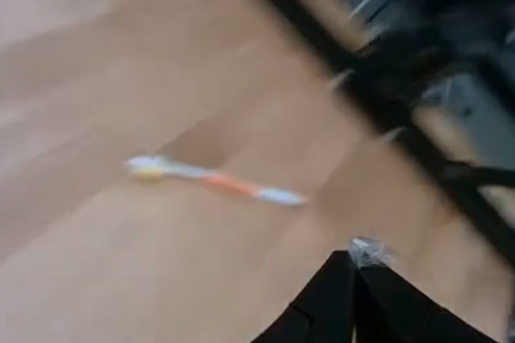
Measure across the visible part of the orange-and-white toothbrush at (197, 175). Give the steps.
Real size: about 18.2 cm
Endpoints: (126, 162), (299, 195)
Size in pixels = sqrt((299 - 126)^2 + (195 - 162)^2) = 176 px
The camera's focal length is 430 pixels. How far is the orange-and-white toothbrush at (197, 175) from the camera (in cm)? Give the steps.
Depth = focal length * real size / size in pixels = 430 * 18.2 / 176 = 44.5 cm
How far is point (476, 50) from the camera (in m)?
0.529
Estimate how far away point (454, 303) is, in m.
0.556
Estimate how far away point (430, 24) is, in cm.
55.3
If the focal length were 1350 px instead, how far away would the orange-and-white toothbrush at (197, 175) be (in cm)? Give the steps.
Depth = focal length * real size / size in pixels = 1350 * 18.2 / 176 = 139.6 cm
